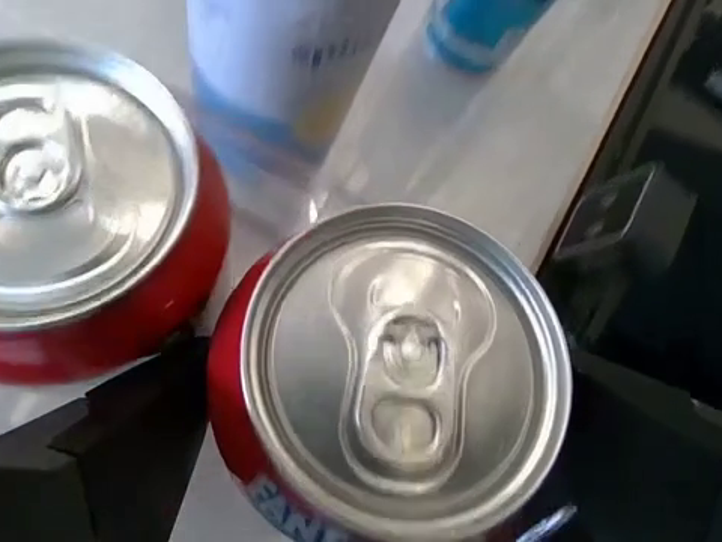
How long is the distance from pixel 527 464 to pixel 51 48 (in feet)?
0.37

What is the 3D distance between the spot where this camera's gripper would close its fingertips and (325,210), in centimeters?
13.7

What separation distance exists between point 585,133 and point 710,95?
1.245 ft

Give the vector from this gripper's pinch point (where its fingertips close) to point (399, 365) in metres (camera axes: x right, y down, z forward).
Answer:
(0.002, -0.005, -0.033)

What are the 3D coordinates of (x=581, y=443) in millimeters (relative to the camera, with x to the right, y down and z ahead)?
(39, 31, 88)

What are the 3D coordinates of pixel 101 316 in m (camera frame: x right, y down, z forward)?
(-0.045, 0.008, 0.081)

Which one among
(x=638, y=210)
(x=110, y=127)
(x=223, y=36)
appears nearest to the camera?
(x=110, y=127)

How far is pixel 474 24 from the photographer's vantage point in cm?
24.3

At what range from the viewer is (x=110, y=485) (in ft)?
0.21

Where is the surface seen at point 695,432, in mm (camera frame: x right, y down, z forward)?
(44, 21, 66)

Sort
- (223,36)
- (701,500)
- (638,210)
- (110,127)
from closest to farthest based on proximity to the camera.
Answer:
1. (701,500)
2. (110,127)
3. (223,36)
4. (638,210)

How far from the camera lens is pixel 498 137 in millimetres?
278

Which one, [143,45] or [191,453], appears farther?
[143,45]

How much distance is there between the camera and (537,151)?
11.18 inches

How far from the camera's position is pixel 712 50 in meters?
0.52

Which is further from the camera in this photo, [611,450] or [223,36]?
[223,36]

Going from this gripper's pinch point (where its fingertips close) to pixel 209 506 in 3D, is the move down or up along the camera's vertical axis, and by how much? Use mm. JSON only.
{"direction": "down", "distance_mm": 74}

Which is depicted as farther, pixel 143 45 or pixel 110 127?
pixel 143 45

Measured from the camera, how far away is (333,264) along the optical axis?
0.08 metres

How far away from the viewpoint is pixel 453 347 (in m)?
0.08

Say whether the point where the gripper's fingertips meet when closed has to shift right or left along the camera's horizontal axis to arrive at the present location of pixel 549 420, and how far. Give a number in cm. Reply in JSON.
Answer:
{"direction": "right", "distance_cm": 2.6}

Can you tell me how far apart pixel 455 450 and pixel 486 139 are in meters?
0.23

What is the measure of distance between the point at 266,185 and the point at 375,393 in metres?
0.17

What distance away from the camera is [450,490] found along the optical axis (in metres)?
0.07

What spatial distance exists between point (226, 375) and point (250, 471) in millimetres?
16

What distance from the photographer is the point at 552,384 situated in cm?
8.0
